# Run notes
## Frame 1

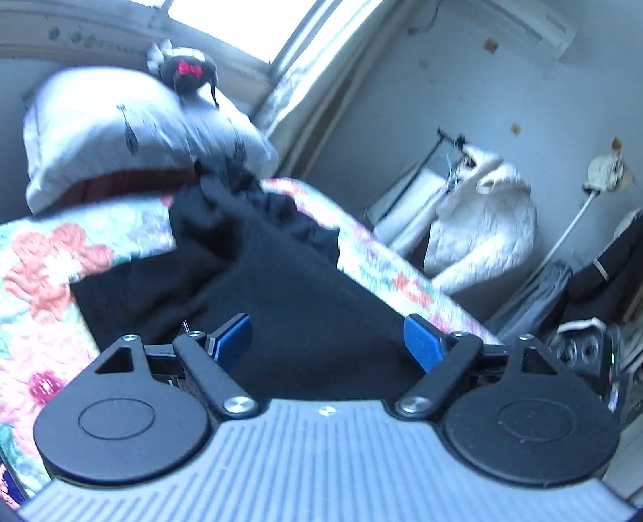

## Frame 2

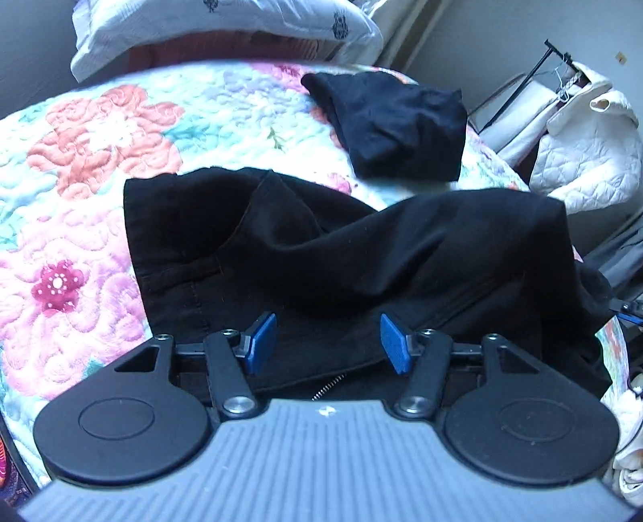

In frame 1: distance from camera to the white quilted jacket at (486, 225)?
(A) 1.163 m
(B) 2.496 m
A
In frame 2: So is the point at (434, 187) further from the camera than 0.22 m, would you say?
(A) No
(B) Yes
B
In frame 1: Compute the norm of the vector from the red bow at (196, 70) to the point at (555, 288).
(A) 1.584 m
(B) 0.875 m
A
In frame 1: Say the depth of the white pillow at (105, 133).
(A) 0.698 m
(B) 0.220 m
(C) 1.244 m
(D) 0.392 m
D
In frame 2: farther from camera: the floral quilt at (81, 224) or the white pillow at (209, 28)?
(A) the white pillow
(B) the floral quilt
A
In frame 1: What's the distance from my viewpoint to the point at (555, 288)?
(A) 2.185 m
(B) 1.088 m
B
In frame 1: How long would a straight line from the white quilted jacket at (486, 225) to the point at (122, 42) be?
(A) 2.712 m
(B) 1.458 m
B
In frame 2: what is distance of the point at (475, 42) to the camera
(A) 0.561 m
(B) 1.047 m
B
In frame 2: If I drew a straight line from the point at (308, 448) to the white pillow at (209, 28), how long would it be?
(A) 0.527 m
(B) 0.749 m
A
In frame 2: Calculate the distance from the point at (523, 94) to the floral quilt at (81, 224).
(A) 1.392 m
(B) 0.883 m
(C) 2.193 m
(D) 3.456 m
A
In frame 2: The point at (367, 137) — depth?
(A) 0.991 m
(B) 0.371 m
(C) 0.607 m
B
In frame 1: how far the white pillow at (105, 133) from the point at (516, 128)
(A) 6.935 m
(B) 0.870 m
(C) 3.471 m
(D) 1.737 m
D
